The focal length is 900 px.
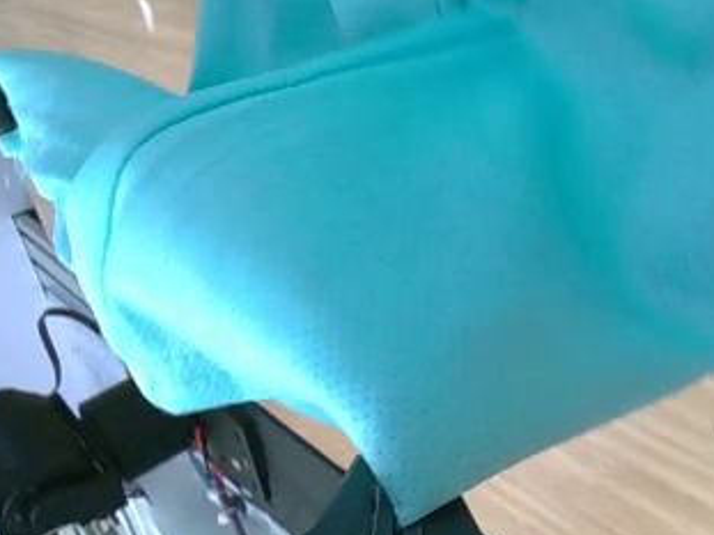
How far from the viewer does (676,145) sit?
168 mm

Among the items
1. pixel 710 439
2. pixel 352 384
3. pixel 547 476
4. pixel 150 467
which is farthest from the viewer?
pixel 150 467

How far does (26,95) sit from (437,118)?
0.418 feet

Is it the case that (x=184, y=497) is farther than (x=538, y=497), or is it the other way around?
(x=184, y=497)

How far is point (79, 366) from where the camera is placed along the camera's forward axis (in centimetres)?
83.3

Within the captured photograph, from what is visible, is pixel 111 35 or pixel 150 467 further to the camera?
pixel 150 467

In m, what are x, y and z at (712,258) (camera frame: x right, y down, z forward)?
(0.064, -0.002, 0.158)

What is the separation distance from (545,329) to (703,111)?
0.194 ft

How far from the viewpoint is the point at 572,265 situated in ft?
0.506

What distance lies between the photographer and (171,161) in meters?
0.160

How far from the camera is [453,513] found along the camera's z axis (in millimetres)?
109

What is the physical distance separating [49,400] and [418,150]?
46.9cm

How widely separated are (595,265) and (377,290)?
4.4 cm

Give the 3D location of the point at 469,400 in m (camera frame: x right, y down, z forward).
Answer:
(0.016, 0.019, 0.126)

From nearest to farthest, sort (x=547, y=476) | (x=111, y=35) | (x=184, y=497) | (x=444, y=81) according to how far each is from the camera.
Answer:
(x=444, y=81), (x=547, y=476), (x=111, y=35), (x=184, y=497)

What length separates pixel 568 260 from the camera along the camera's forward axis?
0.154 meters

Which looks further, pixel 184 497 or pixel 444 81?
pixel 184 497

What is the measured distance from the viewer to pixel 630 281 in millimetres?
158

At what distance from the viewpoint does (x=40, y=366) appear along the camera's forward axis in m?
0.896

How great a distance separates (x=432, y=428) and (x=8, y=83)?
0.182m

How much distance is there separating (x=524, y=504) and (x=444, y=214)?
0.668 ft

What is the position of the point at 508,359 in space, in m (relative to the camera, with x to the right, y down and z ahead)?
(0.023, 0.014, 0.133)

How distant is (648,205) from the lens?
0.539 ft
